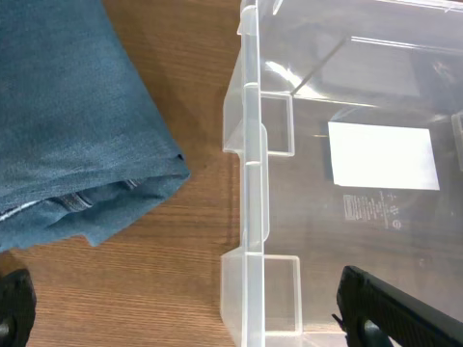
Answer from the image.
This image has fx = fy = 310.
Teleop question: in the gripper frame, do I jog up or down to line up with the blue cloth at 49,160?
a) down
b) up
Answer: a
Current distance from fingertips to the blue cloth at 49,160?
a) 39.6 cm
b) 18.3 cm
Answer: b
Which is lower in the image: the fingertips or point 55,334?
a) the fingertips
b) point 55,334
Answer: b
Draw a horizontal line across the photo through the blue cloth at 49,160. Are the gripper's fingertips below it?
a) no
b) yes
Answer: b
